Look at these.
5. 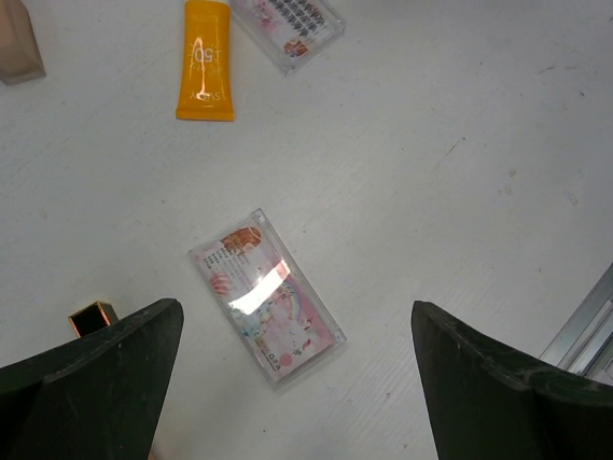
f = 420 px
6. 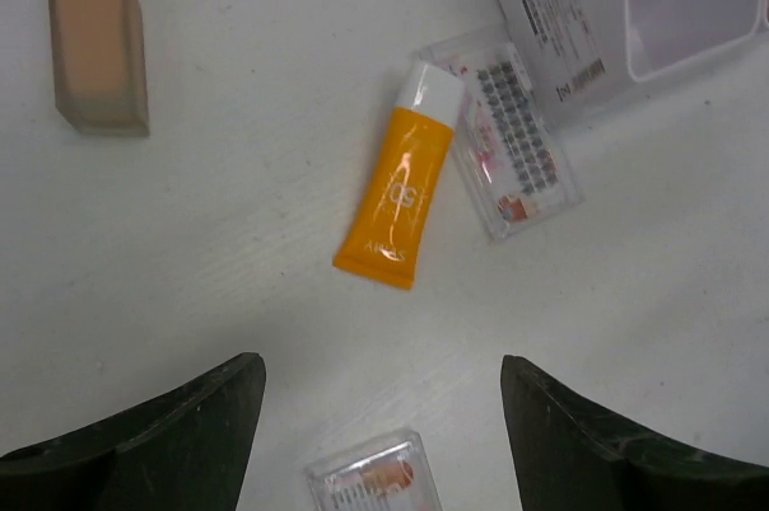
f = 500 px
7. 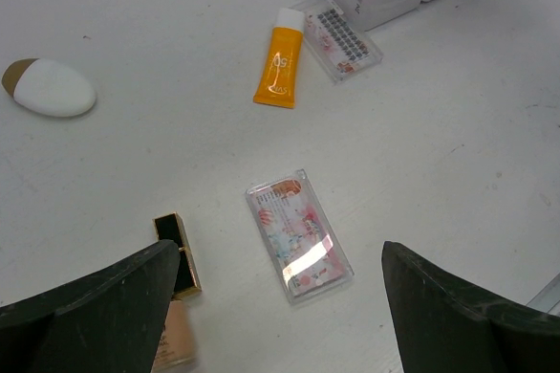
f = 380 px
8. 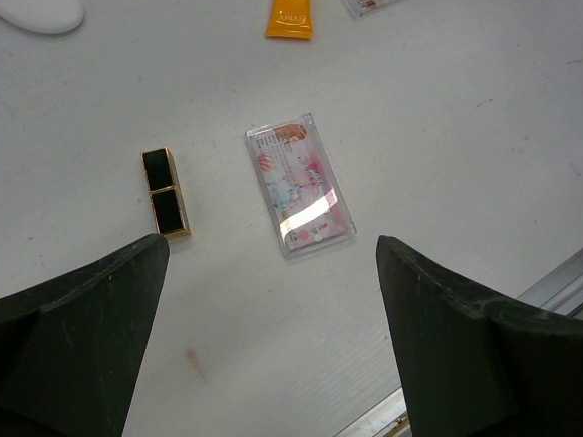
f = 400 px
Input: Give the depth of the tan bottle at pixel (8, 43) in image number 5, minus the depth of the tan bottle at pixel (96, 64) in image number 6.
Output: 9.5 cm
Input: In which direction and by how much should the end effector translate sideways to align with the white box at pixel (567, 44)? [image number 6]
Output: 9.6 cm right
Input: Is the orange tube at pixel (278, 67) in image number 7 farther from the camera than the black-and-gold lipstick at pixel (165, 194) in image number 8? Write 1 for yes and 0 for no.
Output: 1
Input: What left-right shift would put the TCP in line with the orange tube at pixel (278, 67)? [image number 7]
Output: 1.2 cm left
